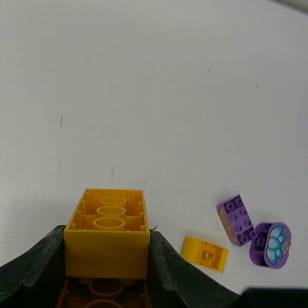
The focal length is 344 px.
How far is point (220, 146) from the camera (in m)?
0.48
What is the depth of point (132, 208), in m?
0.17
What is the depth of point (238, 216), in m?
0.45
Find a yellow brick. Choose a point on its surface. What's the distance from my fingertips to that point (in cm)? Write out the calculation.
Where the fingertips would meet: at (107, 235), depth ≈ 14.9 cm
Yellow brick: at (105, 234), depth ≈ 12.8 cm
Ahead = object depth - fingertip depth = 12.8 - 14.9 = -2.1 cm
Right of the fingertips ≈ 0.0 cm
Down from the fingertips ≈ -0.3 cm
Straight-line distance = √(ahead² + right² + down²) = √((-2.1)² + 0.0² + (-0.3)²) = 2.1 cm
